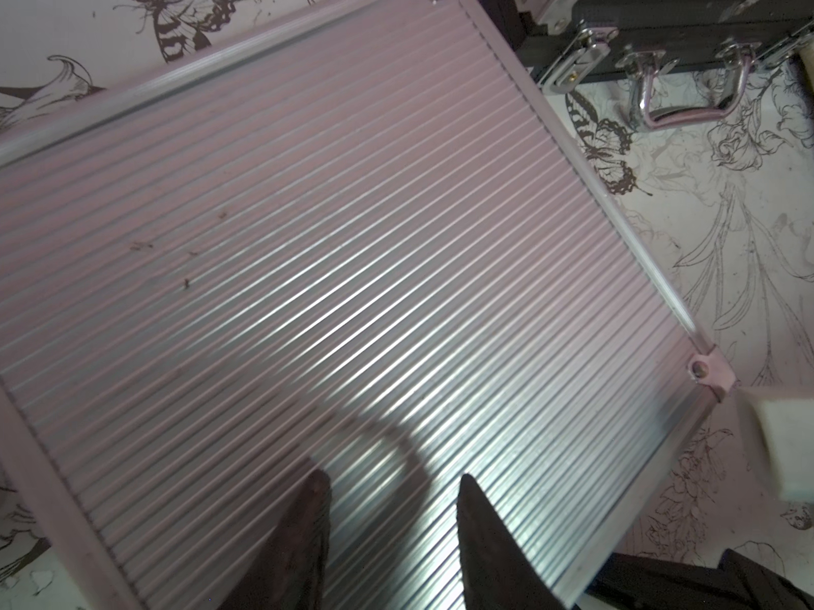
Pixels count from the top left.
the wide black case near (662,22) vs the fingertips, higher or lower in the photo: Higher.
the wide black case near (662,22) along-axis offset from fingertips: 0.177 metres.
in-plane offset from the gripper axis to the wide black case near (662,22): 0.152 metres to the right; 0.132 metres up.
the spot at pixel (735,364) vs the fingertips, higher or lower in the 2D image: Higher.
